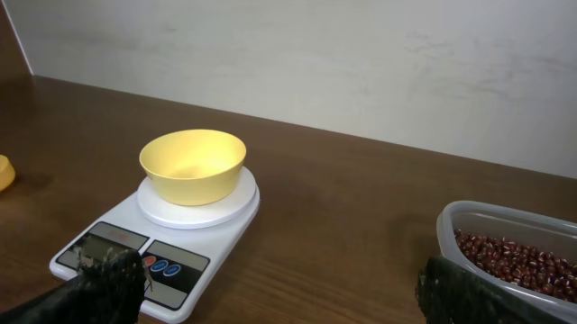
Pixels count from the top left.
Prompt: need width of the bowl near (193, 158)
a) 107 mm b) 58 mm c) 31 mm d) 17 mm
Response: a

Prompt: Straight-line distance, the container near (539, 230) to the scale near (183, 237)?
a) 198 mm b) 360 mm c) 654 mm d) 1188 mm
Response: b

